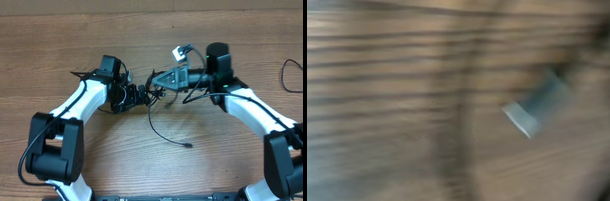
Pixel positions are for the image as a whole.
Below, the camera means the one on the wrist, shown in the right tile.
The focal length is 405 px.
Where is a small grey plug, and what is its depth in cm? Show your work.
Location: (534, 106)
Edges: (514, 125), (563, 77)
Size in pixels = √((563 - 514)² + (125 - 77)²) = 69 px
Real size ≈ 3.2 cm
Distance = focal length · real size / size in pixels = 405 · 3.2 / 69 = 18.8 cm
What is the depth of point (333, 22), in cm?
11.4
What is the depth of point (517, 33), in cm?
15.6
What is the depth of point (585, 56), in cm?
18.5
